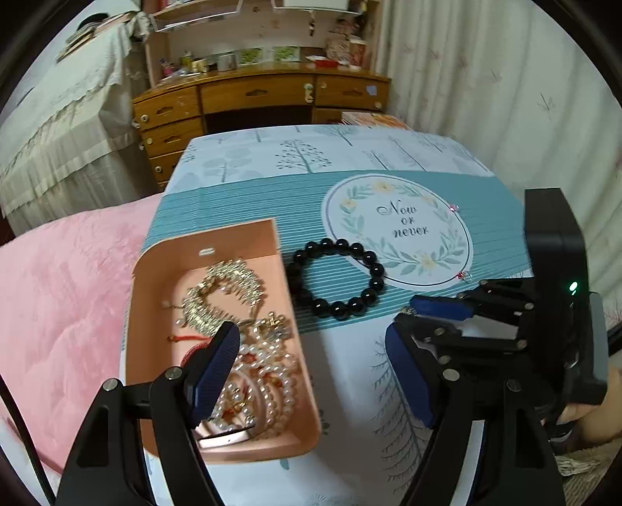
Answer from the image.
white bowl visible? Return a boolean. False
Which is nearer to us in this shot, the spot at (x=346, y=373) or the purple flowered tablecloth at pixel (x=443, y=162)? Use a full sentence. This image doesn't seem to have a purple flowered tablecloth in it.
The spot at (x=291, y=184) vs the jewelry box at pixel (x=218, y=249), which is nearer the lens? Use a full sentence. Looking at the spot at (x=291, y=184) and the jewelry box at pixel (x=218, y=249), what sits nearer the lens is the jewelry box at pixel (x=218, y=249).
